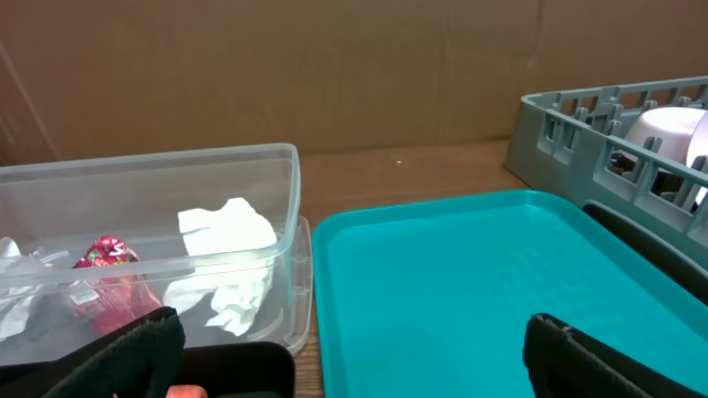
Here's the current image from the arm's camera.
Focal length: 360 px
The side of the gripper that the red wrapper seen at (118, 300) is on is the left.
The axial distance from the jaws to the red wrapper seen at (118, 300) is 108 millimeters.
